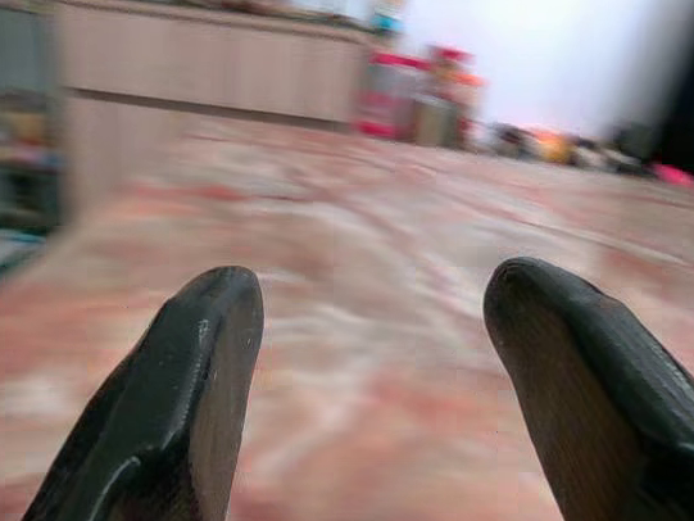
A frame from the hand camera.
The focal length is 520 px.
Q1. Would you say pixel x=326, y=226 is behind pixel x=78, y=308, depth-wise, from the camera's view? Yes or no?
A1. yes

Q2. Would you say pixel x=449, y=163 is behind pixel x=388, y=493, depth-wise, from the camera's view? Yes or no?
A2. yes

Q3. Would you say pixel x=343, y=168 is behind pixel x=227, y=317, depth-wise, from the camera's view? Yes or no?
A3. yes

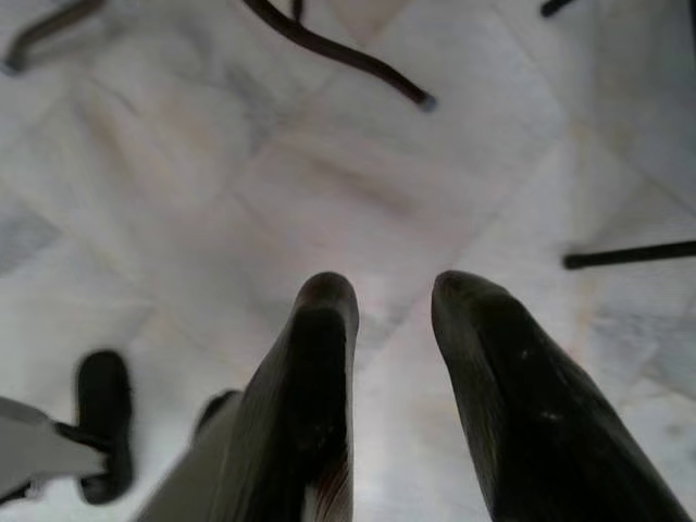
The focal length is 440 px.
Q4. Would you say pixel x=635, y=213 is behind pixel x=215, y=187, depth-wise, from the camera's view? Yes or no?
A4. yes

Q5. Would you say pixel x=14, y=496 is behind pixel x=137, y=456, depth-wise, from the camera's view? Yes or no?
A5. no

